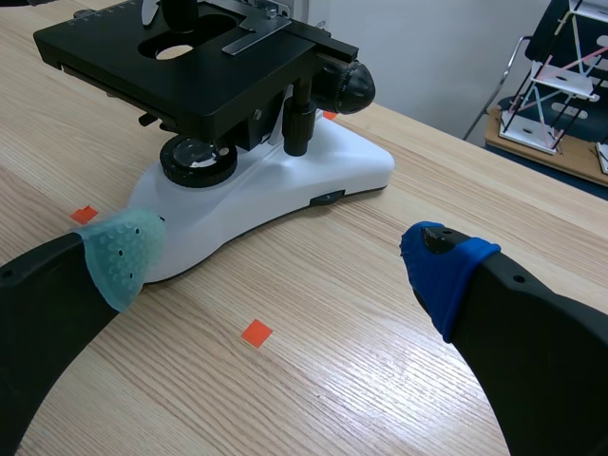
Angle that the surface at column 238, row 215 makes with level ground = 87 degrees
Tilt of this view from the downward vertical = 39 degrees
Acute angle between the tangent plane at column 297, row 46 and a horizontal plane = 5 degrees
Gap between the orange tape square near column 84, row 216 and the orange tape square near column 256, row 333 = 19.6 cm
